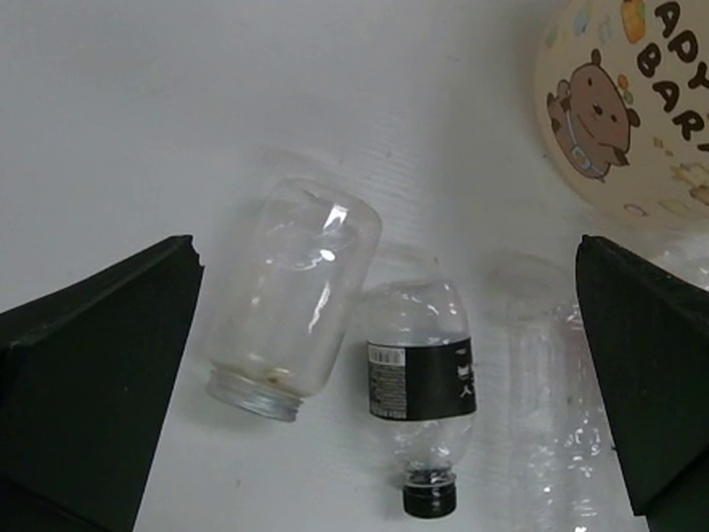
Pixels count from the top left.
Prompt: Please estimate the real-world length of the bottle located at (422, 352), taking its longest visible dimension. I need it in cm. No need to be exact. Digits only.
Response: 13

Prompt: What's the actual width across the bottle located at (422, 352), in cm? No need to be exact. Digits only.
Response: 6

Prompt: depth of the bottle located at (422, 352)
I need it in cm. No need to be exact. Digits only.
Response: 35

